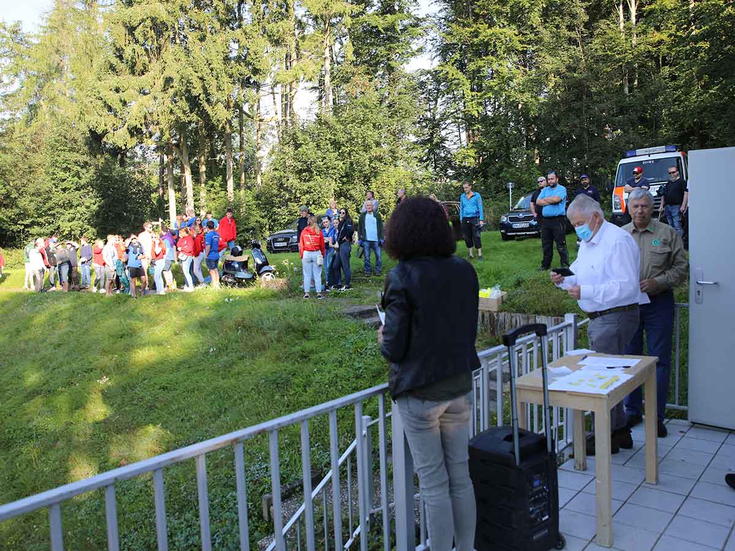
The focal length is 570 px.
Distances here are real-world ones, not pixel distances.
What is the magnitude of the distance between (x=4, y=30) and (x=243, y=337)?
34.9 m

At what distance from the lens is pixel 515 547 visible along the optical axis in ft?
9.92

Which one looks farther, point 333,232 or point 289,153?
point 289,153

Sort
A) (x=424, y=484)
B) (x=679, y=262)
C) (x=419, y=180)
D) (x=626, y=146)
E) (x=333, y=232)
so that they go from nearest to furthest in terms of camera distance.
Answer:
(x=424, y=484) → (x=679, y=262) → (x=333, y=232) → (x=626, y=146) → (x=419, y=180)

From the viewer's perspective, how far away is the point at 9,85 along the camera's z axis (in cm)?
3550

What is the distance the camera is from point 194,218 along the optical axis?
53.0 ft

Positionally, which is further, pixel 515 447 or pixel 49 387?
pixel 49 387

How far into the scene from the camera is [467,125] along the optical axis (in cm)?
3195

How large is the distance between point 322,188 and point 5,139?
2075 centimetres

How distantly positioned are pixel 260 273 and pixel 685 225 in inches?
383

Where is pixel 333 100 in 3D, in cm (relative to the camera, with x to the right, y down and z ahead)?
(-187, -963, 3150)

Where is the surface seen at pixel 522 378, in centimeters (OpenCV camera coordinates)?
(97, 65, 362)

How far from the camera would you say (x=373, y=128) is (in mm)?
27500

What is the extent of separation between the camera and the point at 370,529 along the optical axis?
4.61m

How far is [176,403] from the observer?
9266mm

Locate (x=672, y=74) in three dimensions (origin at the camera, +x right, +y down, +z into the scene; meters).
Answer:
(13.68, -9.01, 25.78)

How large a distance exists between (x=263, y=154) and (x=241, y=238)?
11817 millimetres

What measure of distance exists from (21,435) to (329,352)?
5408 millimetres

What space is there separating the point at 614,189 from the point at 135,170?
1221 inches

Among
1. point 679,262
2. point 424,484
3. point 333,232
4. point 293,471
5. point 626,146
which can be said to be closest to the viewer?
point 424,484

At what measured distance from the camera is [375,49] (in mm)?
32375

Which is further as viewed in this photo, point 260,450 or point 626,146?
point 626,146

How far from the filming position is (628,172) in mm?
14195
